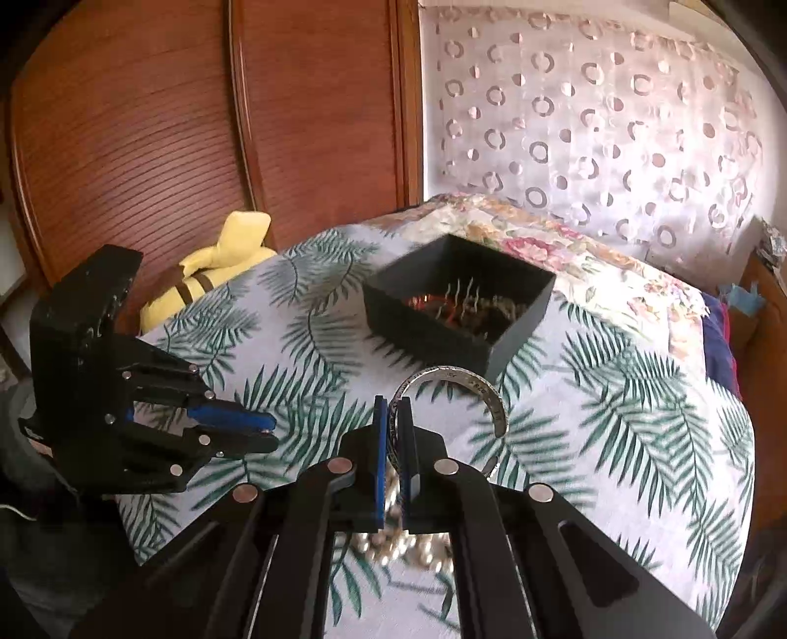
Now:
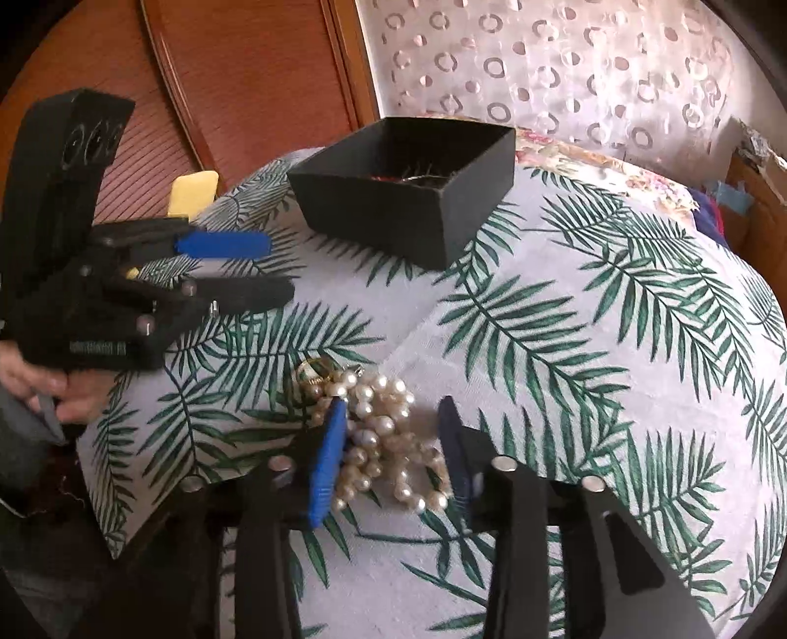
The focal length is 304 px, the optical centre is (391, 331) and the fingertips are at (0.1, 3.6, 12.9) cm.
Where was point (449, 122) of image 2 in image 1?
[503, 255]
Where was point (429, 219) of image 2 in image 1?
[477, 366]
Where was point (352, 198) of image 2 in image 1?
[418, 326]
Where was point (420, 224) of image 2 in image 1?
[469, 366]
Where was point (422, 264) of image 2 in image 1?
[461, 388]
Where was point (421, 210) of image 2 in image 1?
[473, 358]
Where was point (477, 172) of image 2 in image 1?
[519, 325]
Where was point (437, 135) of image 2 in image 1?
[490, 264]
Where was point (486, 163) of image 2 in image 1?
[528, 315]
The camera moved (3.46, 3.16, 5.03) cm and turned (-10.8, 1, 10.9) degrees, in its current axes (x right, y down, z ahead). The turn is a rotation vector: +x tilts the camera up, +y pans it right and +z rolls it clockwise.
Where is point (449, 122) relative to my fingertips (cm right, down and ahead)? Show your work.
Same point in image 1: (503, 255)
Lens distortion: too large to triangulate
Estimated depth ≈ 20.6 cm
Right of the camera ≈ 4.8 cm
Down from the camera ≈ -17.5 cm
From the fingertips = (right, down, depth) − fingertips = (4.8, -17.5, 20.6) − (0.1, 3.6, 12.9) = (4.7, -21.1, 7.7) cm
Between the fingers? no
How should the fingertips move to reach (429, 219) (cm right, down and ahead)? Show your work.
Same point in image 1: (477, 366)
Lens distortion: too large to triangulate
Estimated depth ≈ 15.0 cm
Right of the camera ≈ 2.0 cm
Down from the camera ≈ -5.9 cm
From the fingertips = (right, down, depth) − fingertips = (2.0, -5.9, 15.0) − (0.1, 3.6, 12.9) = (1.9, -9.5, 2.1) cm
Between the fingers? no
